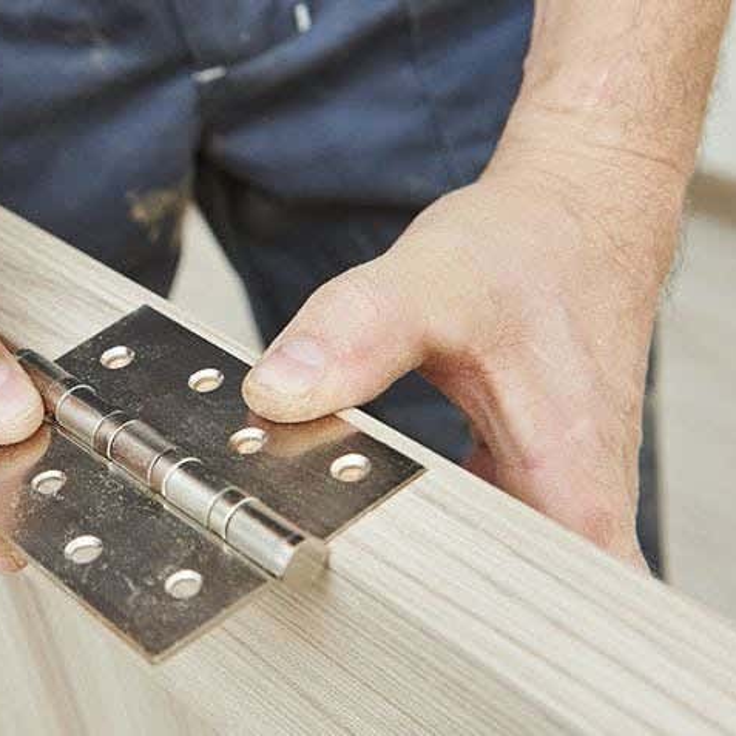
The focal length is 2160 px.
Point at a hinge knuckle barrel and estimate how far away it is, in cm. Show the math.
Pixel: (173, 471)
Edges: (16, 357), (315, 567)
Size in pixels = √((315 - 16)² + (567 - 357)²) = 365 px
Actual size ≈ 8.3 cm
Distance = focal length × actual size / size in pixels = 2160 × 8.3 / 365 = 49.1 cm
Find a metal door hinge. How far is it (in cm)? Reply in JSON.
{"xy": [167, 483], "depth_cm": 49.3}
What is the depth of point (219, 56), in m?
0.72
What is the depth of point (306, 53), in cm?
72.6
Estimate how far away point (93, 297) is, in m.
0.55
